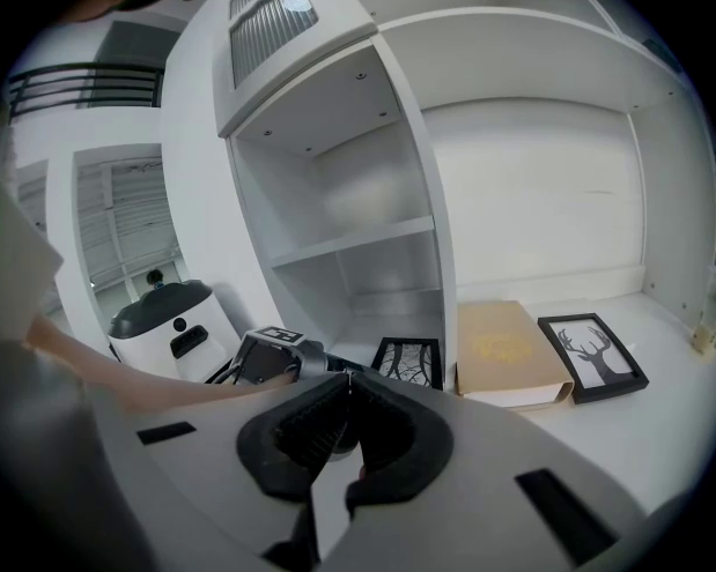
Input: Depth to the surface at (207, 201), please. Use mm. Roughly is fine. Use a full sentence.
Output: The camera sees the surface at (207, 201) at a depth of 690 mm.
Input: Can you measure the surface at (410, 147) to the surface at (346, 199)? Use mm. Roughly is fine. Use a full sentence.
Output: The distance separating the surface at (410, 147) and the surface at (346, 199) is roughly 204 mm.
Input: How much is the distance from the surface at (204, 249) to the surface at (499, 214)? Use mm. Roughly is fine. Use a full sentence.
Output: The Euclidean distance from the surface at (204, 249) to the surface at (499, 214) measures 1360 mm.
Input: From the camera's point of view, is the surface at (410, 147) more than 800 mm away? Write 1 for yes and 0 for no.
Output: 0
Input: Does the surface at (346, 199) fall at a range of less than 700 mm from the camera? Write 1 for yes and 0 for no.
Output: 1
Input: Farther one, the surface at (398, 365) or the surface at (204, 249)? Use a full sentence.
Output: Of the surface at (398, 365) and the surface at (204, 249), the camera is farther from the surface at (204, 249).
Input: Give me the depth of the surface at (499, 214). Use mm. Roughly is fine. Use a full sentence.
Output: The surface at (499, 214) has a depth from the camera of 323 mm.
